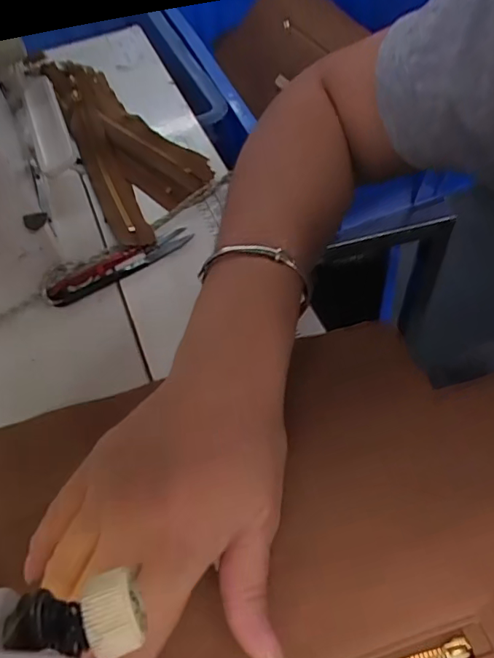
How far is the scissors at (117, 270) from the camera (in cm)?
36.8
